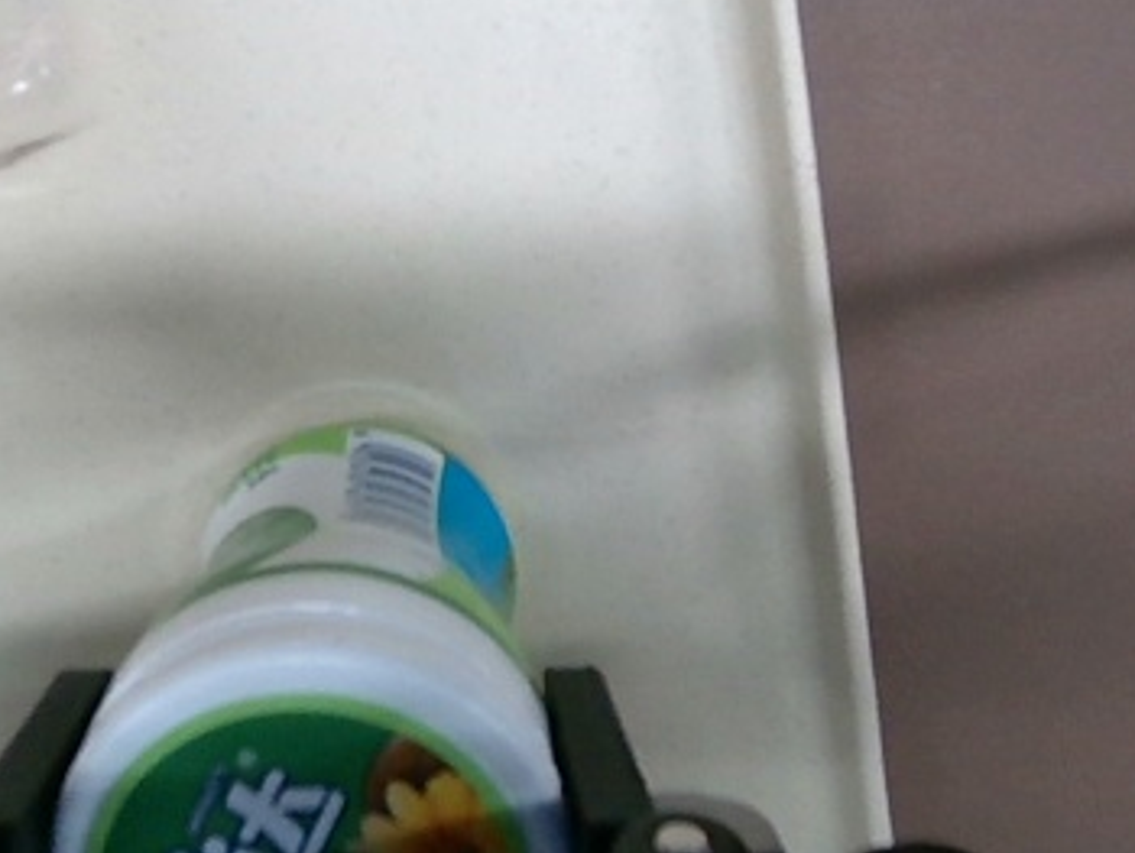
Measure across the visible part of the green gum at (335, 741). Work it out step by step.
True span ~ 4.8 cm
Edges: (82, 741), (549, 741)
Apparent span = 549 - 82 = 467 px
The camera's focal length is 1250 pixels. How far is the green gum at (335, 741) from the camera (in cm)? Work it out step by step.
Depth = focal length * true span / apparent span = 1250 * 4.8 / 467 = 12.8 cm
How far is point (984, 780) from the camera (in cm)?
21.0
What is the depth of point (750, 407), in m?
0.197
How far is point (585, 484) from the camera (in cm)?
20.1
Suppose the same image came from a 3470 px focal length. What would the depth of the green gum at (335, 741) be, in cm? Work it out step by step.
Depth = focal length * true span / apparent span = 3470 * 4.8 / 467 = 35.7 cm
